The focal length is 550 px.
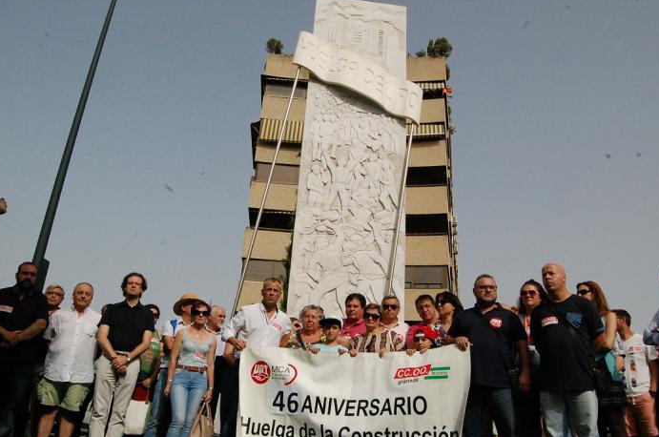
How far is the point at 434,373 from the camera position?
16.6 feet

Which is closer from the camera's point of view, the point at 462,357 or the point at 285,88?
the point at 462,357

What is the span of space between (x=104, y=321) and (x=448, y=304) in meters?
3.80

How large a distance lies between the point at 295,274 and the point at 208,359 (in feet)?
18.1

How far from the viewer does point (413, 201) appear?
26713mm

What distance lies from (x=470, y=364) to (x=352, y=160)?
762cm

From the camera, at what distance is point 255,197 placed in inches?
1040

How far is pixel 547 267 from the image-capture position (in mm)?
4869

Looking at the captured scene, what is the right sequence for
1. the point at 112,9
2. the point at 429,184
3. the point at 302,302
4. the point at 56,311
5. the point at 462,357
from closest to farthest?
the point at 462,357 → the point at 56,311 → the point at 112,9 → the point at 302,302 → the point at 429,184

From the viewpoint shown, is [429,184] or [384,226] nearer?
[384,226]

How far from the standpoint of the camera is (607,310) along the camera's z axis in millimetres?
5303

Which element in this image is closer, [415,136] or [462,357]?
[462,357]

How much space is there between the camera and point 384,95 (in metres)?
12.4

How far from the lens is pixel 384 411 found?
5.08m

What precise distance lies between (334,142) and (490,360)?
7934 mm

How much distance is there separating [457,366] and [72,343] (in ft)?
13.1

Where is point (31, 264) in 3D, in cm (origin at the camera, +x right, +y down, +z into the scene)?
(-314, 49, 581)

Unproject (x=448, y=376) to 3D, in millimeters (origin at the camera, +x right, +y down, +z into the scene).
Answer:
(1071, 1418, 4982)

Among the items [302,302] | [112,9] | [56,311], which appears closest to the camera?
[56,311]

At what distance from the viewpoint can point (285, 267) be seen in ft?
81.2

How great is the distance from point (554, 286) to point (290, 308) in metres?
6.99

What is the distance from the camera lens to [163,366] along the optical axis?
20.8ft

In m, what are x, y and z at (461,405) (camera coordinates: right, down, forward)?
(1.15, 1.63, 4.86)
